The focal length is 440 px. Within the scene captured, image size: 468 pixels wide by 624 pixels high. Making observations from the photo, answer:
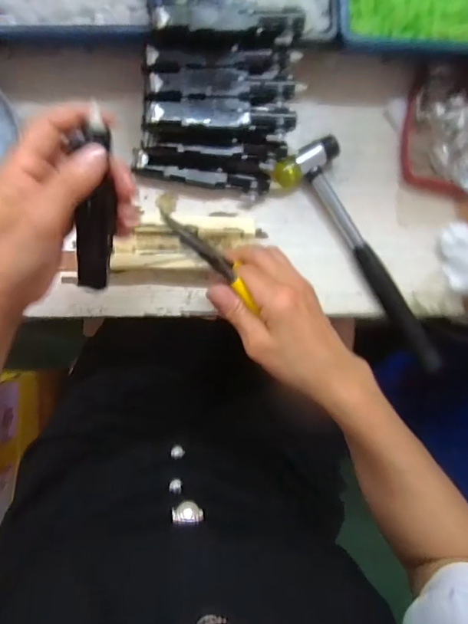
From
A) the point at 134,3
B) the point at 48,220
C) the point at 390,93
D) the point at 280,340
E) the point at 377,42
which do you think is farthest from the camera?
the point at 390,93

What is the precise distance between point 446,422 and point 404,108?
1.423 ft

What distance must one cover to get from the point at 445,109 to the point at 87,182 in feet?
1.211

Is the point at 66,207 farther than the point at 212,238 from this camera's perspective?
No

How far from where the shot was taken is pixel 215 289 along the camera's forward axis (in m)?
0.308

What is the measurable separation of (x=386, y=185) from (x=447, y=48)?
0.402 ft

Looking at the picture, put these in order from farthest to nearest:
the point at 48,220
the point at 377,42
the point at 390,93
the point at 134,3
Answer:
the point at 390,93 > the point at 377,42 > the point at 134,3 > the point at 48,220

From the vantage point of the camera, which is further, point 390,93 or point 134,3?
point 390,93

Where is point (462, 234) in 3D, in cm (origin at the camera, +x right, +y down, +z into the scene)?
(21.2, -7.2, 40.9)

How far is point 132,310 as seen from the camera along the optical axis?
38.4 centimetres

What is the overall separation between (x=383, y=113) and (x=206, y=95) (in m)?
0.187

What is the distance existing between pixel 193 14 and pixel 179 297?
22.1 cm

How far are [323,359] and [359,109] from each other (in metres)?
0.272

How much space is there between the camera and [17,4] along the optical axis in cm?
34.9

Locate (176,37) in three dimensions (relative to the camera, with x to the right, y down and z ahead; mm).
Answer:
(-46, -221, 354)

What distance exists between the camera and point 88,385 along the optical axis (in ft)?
1.540

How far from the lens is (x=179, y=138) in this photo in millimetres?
365

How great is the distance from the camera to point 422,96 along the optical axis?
0.429 metres

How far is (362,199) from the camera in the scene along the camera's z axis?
42.4 cm

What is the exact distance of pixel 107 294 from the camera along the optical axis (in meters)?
0.381

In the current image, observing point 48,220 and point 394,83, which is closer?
point 48,220

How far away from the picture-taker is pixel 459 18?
38.1 centimetres

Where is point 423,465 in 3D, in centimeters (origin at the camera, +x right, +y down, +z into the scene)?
(14.2, 11.6, 33.1)
